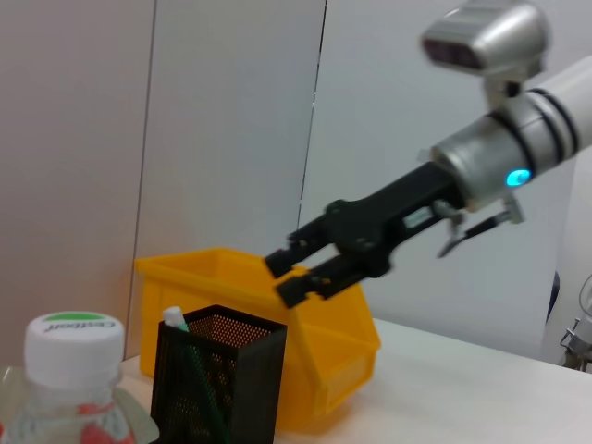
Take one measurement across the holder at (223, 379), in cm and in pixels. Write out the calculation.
Physical size ≈ 9.6 cm
Edges: (155, 371), (280, 383)
Apparent size = √((280 − 155)² + (383 − 371)²) = 126 px
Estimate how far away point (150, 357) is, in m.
0.561
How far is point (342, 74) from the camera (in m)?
0.916
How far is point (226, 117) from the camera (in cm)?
69.7
